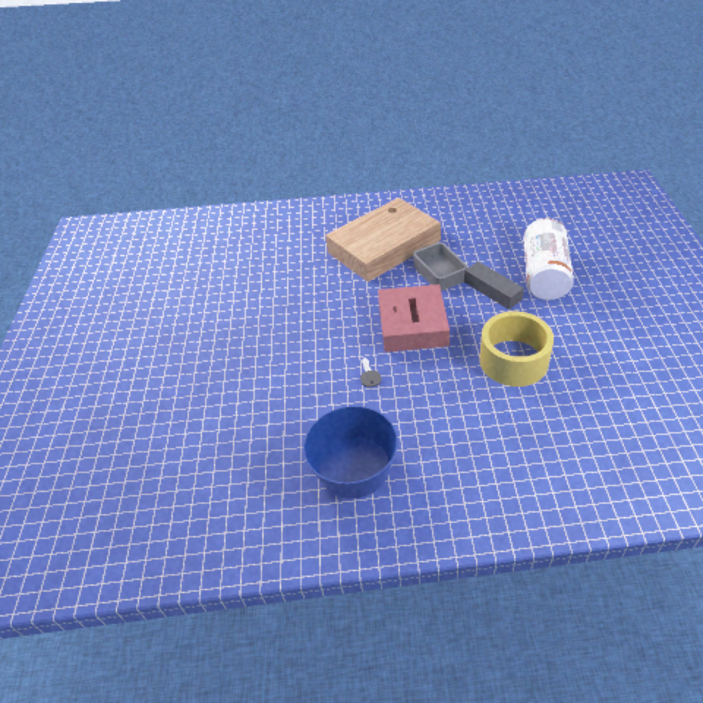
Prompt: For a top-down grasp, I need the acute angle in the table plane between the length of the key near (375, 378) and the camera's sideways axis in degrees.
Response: 79

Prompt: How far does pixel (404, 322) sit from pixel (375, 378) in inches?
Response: 4

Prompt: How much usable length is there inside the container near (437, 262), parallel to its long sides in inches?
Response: 3

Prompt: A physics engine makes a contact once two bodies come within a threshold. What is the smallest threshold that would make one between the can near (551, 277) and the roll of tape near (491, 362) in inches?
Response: 3

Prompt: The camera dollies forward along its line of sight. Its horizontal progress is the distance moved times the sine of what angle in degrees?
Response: 44

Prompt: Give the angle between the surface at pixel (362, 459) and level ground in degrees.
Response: 0

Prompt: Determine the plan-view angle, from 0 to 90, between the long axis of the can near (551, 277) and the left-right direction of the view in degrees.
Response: 81

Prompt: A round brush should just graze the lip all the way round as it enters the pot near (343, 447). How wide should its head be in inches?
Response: 4

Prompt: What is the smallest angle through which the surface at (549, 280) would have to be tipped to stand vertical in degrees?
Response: 0

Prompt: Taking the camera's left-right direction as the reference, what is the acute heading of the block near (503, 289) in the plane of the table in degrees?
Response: 50

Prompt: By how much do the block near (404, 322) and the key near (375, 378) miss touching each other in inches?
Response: 1

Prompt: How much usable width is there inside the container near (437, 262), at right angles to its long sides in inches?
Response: 2

